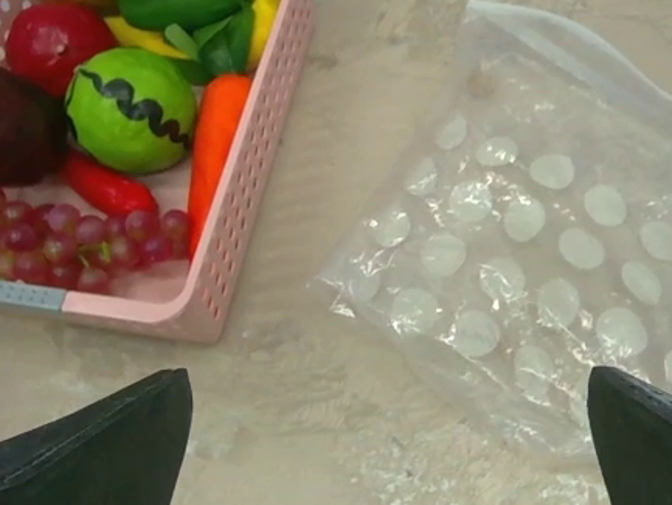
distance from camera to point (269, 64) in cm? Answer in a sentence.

The distance from the camera to point (269, 64) comes out to 41.3 centimeters.

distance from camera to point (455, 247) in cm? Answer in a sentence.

The distance from the camera to point (455, 247) comes out to 43.0 centimeters.

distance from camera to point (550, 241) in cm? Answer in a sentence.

The distance from the camera to point (550, 241) comes out to 42.3 centimeters.

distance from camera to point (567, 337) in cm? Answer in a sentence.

The distance from the camera to point (567, 337) comes out to 39.5 centimeters.

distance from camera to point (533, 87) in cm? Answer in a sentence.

The distance from the camera to point (533, 87) comes out to 47.6 centimeters.

